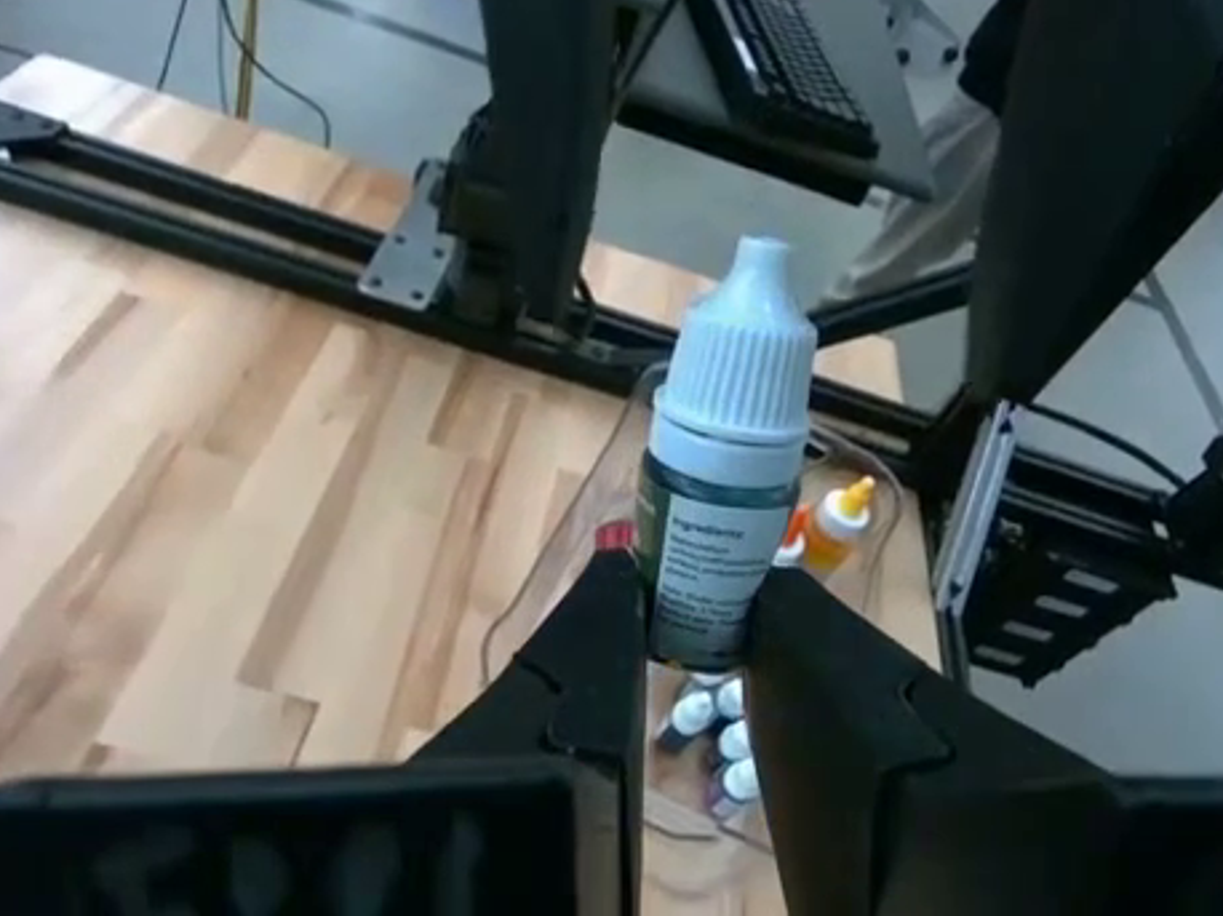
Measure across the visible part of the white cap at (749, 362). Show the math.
True size: about 1.4 cm
Edges: (674, 355), (809, 368)
Apparent size = sqrt((809 - 674)^2 + (368 - 355)^2) = 136 px
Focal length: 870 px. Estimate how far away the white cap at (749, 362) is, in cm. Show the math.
Distance = focal length * true size / apparent size = 870 * 1.4 / 136 = 9.0 cm
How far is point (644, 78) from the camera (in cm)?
83.7
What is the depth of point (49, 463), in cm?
46.8
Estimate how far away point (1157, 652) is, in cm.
188.8
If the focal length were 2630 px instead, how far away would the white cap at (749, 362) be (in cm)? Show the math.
Distance = focal length * true size / apparent size = 2630 * 1.4 / 136 = 27.1 cm
